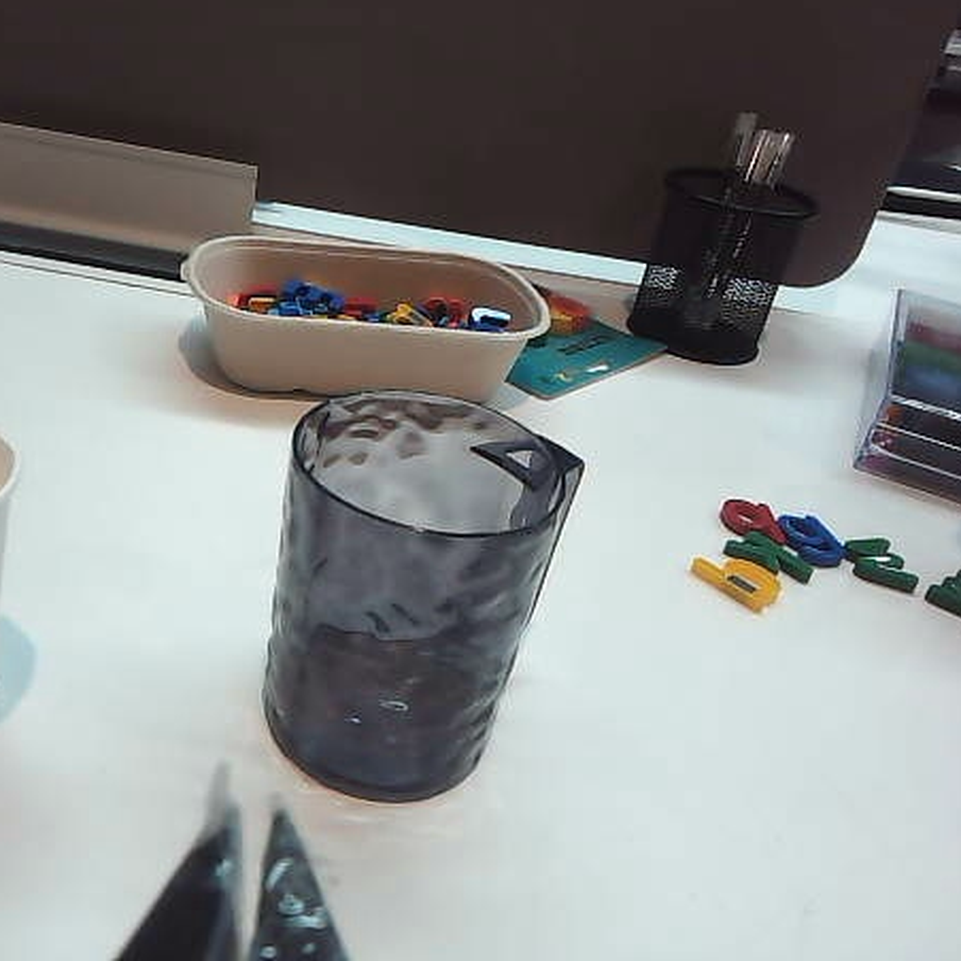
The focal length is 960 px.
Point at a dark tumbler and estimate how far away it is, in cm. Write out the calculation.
Position in the image: (428, 502)
Edges: (321, 779), (456, 401)
Size in pixels = √((456 - 321)² + (779 - 401)²) = 401 px
Real size ≈ 11.9 cm
Depth = focal length · real size / size in pixels = 960 · 11.9 / 401 = 28.5 cm
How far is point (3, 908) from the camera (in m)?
0.24
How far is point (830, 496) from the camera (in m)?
0.47
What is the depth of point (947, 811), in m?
0.30
